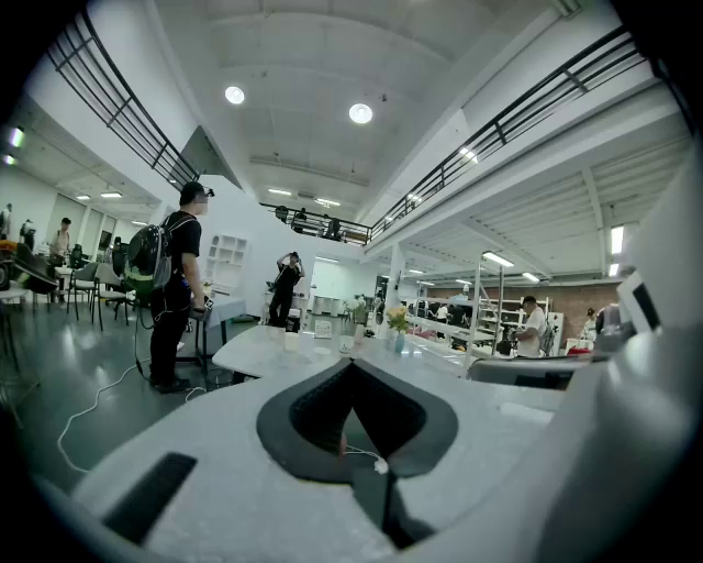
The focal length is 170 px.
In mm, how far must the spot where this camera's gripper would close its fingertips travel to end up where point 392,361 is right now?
818

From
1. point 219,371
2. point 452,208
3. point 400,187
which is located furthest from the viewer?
point 400,187

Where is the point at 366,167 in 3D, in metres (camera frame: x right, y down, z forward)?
(0.546, -4.139, 5.595)

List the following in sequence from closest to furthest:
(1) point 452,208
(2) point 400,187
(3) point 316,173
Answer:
(1) point 452,208, (2) point 400,187, (3) point 316,173

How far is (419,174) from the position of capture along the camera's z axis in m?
4.527

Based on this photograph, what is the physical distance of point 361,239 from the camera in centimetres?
620.5

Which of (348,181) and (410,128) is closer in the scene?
(410,128)

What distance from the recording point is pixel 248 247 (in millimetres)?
3588

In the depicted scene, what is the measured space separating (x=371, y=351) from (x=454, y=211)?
7.328 feet

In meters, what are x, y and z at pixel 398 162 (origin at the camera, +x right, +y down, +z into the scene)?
(1.394, -3.470, 4.326)

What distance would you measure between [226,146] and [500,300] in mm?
7832

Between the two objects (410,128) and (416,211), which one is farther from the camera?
(410,128)

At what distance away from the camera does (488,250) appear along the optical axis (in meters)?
3.416

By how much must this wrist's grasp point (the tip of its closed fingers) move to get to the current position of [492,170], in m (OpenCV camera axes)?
(1.647, -1.306, 1.289)

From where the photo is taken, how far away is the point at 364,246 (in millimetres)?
6021

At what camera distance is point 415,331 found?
13.169 ft

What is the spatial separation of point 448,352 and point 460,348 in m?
0.844

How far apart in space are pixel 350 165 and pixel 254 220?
4.154 m

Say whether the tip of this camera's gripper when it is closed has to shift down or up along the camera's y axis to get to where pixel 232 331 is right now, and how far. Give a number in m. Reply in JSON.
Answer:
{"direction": "down", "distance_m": 0.923}

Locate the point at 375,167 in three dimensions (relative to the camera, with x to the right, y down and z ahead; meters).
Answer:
(0.876, -4.136, 5.572)

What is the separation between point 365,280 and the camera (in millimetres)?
6361

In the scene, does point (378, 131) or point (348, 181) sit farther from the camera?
point (348, 181)

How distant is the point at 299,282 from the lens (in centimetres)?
396.3

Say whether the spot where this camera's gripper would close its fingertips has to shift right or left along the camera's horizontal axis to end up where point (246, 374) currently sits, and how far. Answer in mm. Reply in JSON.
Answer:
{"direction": "left", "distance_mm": 357}

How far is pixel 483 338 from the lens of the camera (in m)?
1.672

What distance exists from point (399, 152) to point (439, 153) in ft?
4.052

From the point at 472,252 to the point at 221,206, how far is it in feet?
22.080
